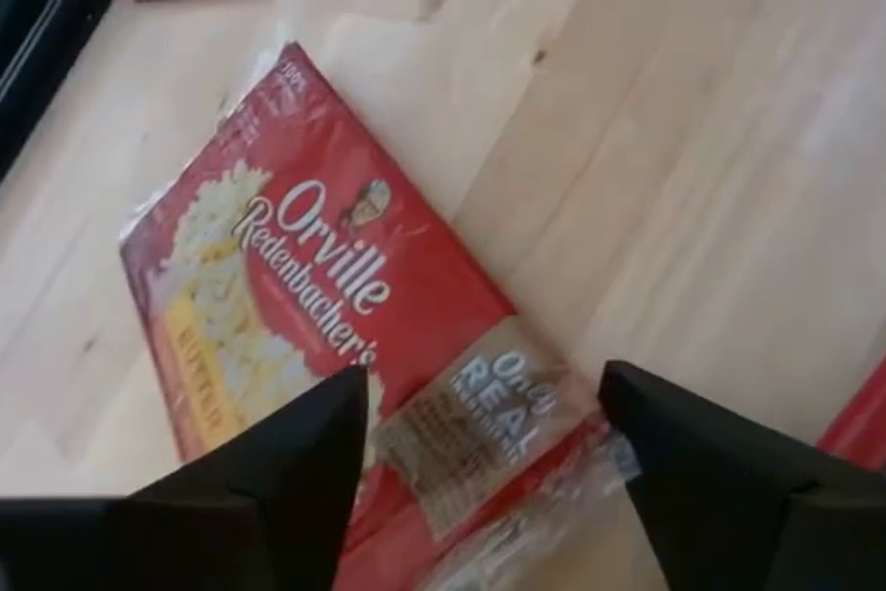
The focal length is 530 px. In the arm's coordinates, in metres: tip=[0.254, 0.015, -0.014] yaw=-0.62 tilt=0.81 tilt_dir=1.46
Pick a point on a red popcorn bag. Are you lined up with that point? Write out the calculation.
Red popcorn bag: pixel (873, 444)
Going straight down, the gripper lands at: (488, 393)
Error right in the picture: about 0.060 m
Error up in the picture: about -0.012 m
Picture right, in the arm's axes = (cos(yaw), sin(yaw)) = (cos(-0.62), sin(-0.62)) = (0.814, -0.581)
Picture up, in the arm's axes = (-sin(yaw), cos(yaw)) = (0.581, 0.814)
Move = error right * picture right + error up * picture up = 0.060 * (0.814, -0.581) + (-0.012) * (0.581, 0.814) = (0.042, -0.045) m
Goal = tip + move = (0.254, 0.015) + (0.042, -0.045) = (0.296, -0.030) m
Length of the move = sqrt(0.042^2 + (-0.045)^2) = 0.062 m
Lined up (within 0.02 m)? 0.062 >= 0.02, so no
